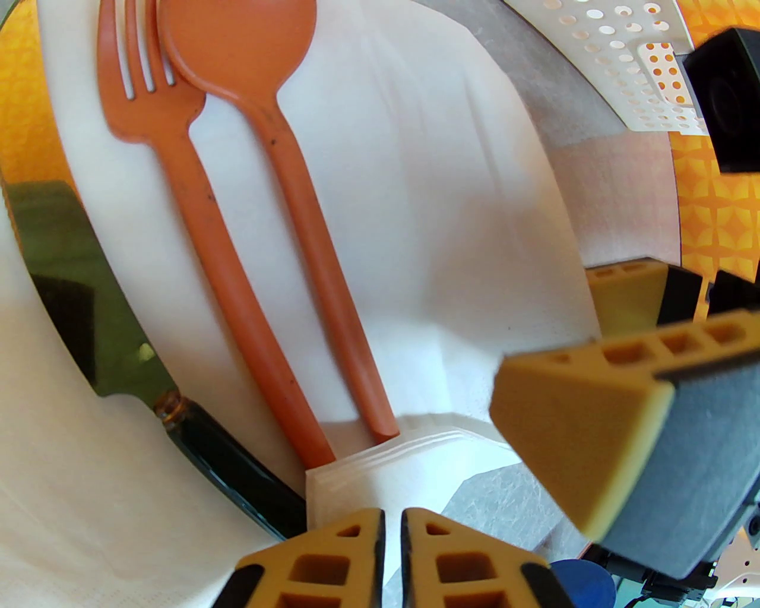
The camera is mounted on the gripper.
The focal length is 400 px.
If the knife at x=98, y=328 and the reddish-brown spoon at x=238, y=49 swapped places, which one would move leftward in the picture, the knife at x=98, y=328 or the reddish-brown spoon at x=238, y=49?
The reddish-brown spoon.
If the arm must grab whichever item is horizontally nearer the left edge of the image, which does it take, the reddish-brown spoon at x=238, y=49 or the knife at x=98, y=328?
The knife.
